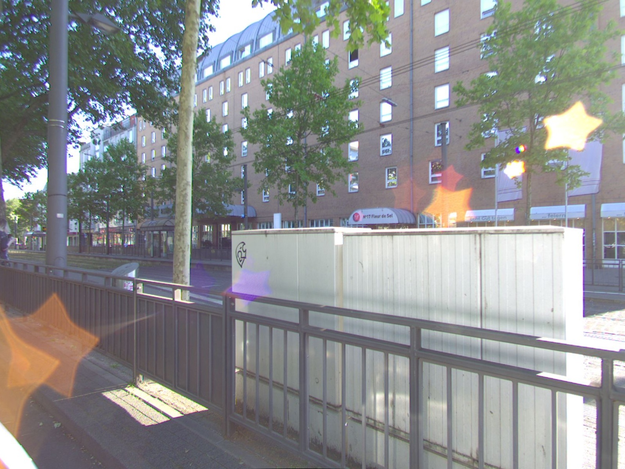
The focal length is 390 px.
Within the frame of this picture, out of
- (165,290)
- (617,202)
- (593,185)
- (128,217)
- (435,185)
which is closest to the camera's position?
(165,290)

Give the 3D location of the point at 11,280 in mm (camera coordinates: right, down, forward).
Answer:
(-5402, 796, 6840)

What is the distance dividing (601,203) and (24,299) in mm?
27593

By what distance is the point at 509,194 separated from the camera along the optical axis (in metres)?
22.0

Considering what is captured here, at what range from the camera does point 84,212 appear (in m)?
44.0

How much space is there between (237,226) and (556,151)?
1418 centimetres

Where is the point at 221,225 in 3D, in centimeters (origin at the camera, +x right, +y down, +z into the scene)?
(-1146, -106, 4860)

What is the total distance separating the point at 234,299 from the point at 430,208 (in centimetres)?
2249

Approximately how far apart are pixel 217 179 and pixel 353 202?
501 inches

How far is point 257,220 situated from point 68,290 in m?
39.1

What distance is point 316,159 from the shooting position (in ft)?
64.1

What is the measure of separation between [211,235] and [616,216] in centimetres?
4090

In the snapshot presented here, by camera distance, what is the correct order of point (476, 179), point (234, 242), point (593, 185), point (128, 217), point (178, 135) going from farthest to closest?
1. point (128, 217)
2. point (476, 179)
3. point (593, 185)
4. point (178, 135)
5. point (234, 242)

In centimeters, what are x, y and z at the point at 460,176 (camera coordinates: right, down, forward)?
(1073, -408, 2871)

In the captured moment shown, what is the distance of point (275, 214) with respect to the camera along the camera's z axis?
137 feet

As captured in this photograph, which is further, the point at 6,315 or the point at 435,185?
the point at 435,185

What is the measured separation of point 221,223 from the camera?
4837 cm

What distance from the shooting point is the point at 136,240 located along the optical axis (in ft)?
212

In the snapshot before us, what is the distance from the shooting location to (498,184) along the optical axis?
2255 centimetres

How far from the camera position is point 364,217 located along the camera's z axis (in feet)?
101

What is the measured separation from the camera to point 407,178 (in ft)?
103

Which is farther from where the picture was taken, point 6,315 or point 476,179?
point 476,179

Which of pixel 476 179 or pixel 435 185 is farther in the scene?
pixel 435 185
